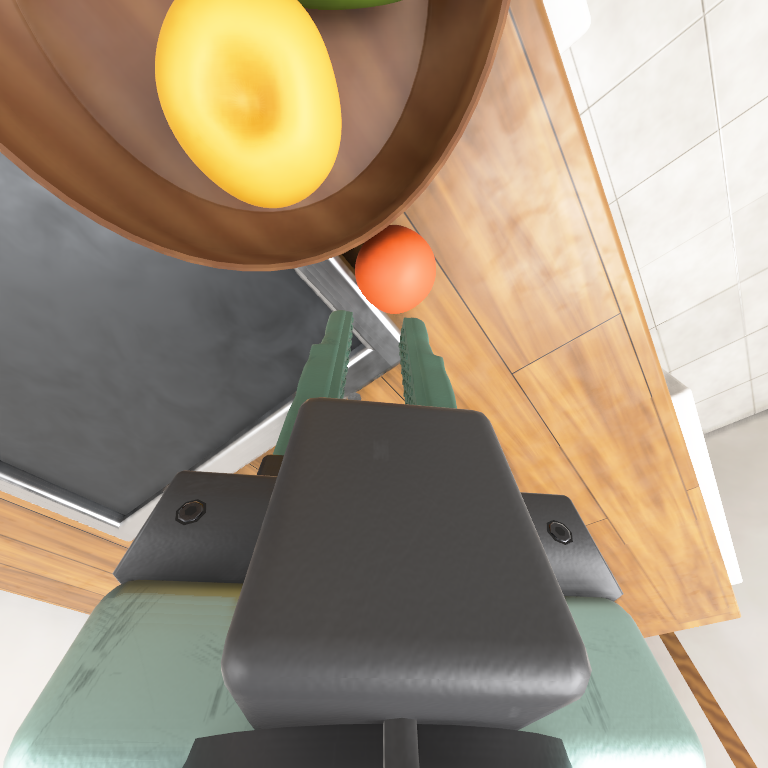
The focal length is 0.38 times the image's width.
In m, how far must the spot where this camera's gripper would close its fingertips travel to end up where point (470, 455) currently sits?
0.129

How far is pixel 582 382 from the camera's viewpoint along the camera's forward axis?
0.438 meters

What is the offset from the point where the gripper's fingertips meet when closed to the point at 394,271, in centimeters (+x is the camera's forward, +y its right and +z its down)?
(8.3, 1.2, -5.9)

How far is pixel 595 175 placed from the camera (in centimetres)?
29.9

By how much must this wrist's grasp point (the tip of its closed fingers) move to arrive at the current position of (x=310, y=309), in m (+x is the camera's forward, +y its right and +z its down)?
(0.200, -0.081, -0.057)

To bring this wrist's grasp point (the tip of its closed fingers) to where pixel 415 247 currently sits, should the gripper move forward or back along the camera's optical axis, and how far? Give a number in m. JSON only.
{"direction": "forward", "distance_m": 0.084}

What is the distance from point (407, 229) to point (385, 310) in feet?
0.220

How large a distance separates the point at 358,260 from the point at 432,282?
0.216 feet

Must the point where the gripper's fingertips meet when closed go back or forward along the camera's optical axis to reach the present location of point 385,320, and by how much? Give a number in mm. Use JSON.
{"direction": "forward", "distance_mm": 186}

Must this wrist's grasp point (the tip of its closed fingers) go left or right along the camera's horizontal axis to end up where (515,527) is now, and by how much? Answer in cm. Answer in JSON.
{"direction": "right", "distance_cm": 1.9}

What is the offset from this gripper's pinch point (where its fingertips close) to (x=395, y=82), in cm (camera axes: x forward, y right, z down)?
(8.0, 1.3, -20.4)

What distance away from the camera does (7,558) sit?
699 mm

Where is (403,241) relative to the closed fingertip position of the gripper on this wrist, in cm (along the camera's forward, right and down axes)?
(8.3, 1.9, -8.3)

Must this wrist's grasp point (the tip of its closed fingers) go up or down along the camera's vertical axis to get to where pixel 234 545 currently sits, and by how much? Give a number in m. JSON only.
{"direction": "down", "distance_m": 0.055}

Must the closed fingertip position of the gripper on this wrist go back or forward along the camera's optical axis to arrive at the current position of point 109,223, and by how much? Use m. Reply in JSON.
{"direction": "forward", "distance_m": 0.054}

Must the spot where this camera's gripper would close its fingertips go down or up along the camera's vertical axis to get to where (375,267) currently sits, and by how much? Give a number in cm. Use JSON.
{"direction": "up", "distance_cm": 6.5}

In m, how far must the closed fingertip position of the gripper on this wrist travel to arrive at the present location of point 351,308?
0.186

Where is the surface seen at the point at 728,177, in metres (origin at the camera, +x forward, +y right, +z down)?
(1.048, 1.135, -0.680)

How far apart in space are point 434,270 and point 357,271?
2.58 inches

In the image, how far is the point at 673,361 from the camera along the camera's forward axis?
4.815ft
